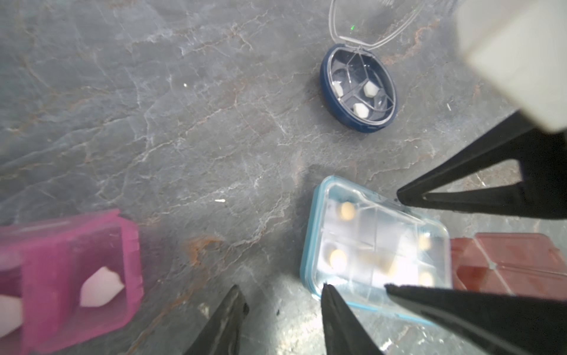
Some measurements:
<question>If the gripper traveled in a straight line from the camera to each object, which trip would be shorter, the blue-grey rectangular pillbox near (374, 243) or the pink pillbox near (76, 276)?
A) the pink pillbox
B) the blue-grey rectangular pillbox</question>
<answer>A</answer>
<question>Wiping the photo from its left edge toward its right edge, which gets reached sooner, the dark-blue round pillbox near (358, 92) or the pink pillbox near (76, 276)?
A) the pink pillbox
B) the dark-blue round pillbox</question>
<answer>A</answer>
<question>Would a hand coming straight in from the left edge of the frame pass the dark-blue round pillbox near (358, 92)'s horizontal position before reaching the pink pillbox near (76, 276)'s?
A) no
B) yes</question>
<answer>A</answer>
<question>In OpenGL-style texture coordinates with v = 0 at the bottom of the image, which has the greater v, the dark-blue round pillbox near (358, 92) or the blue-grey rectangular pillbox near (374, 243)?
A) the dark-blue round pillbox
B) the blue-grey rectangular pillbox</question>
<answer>A</answer>
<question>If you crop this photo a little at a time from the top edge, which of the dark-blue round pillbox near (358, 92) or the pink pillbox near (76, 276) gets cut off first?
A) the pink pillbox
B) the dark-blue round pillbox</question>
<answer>B</answer>
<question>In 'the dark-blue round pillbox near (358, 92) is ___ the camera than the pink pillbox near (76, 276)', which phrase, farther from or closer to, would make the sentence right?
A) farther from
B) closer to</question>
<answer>A</answer>
